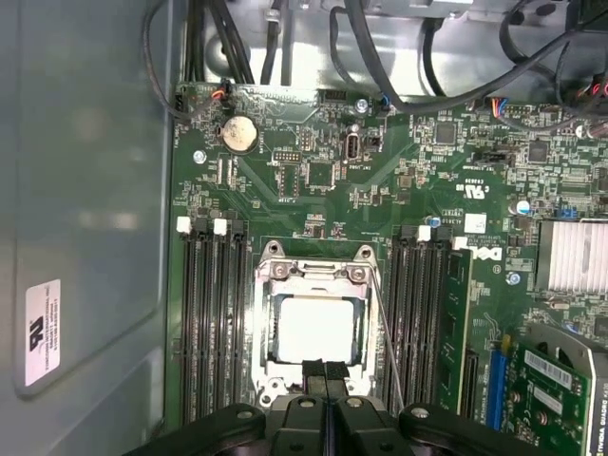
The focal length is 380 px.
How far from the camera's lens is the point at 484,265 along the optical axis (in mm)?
233

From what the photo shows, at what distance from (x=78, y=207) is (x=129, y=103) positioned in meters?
0.06

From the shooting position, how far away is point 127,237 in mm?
177

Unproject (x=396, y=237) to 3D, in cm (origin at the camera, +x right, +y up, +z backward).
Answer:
(5.6, -0.3, -22.8)

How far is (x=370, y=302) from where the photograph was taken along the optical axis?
0.757 ft

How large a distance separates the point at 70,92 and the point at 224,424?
0.384 feet

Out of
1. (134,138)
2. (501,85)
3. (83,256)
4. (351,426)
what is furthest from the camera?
(501,85)

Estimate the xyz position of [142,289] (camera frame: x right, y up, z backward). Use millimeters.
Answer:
(-85, -30, -196)

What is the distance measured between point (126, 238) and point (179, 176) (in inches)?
2.46

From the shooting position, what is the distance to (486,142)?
0.23 m

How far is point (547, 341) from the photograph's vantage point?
19.5 centimetres

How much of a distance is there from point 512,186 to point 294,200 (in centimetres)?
13.5

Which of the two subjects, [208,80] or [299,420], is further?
[208,80]

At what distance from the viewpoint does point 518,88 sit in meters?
0.24

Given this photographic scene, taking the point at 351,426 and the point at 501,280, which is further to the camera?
the point at 501,280

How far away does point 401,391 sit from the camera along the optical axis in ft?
0.77

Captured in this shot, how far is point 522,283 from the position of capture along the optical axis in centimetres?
23.4

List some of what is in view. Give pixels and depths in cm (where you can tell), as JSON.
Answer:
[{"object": "motherboard socket", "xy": [315, 328], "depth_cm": 22.4}, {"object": "thin lever wire", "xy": [388, 334]}]
